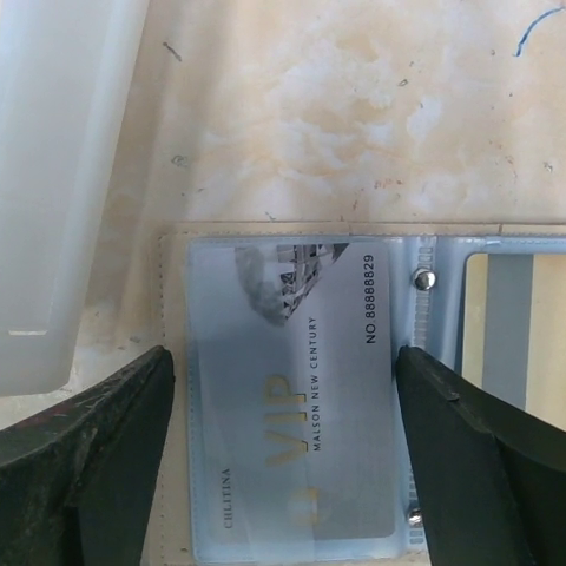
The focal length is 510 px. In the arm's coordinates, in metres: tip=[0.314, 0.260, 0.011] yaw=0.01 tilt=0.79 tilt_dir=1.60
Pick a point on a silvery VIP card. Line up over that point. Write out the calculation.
Silvery VIP card: pixel (290, 376)
Spot straight below the gripper: (290, 355)
Gap right in the image ~ 0.000 m
Gap up in the image ~ -0.006 m
Image right, in the arm's axes = (cos(yaw), sin(yaw)) = (cos(0.01), sin(0.01)) = (1.000, 0.010)
Image up, in the arm's axes = (-sin(yaw), cos(yaw)) = (-0.010, 1.000)
Move = gap right * image right + gap up * image up = 0.000 * (1.000, 0.010) + (-0.006) * (-0.010, 1.000) = (0.000, -0.006) m
Target = tip + move = (0.314, 0.260) + (0.000, -0.006) = (0.314, 0.254) m
Length of the move = sqrt(0.000**2 + (-0.006)**2) = 0.006 m
Lined up already (within 0.02 m)? 0.006 < 0.02, so yes
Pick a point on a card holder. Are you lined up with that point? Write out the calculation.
Card holder: pixel (502, 289)
Spot straight below the gripper: (290, 355)
Gap right in the image ~ 0.062 m
Gap up in the image ~ 0.019 m
Image right, in the arm's axes = (cos(yaw), sin(yaw)) = (cos(0.01), sin(0.01)) = (1.000, 0.010)
Image up, in the arm's axes = (-sin(yaw), cos(yaw)) = (-0.010, 1.000)
Move = gap right * image right + gap up * image up = 0.062 * (1.000, 0.010) + 0.019 * (-0.010, 1.000) = (0.062, 0.020) m
Target = tip + move = (0.314, 0.260) + (0.062, 0.020) = (0.376, 0.280) m
Length of the move = sqrt(0.062**2 + 0.020**2) = 0.065 m
Lined up (within 0.02 m)? 0.065 >= 0.02, so no
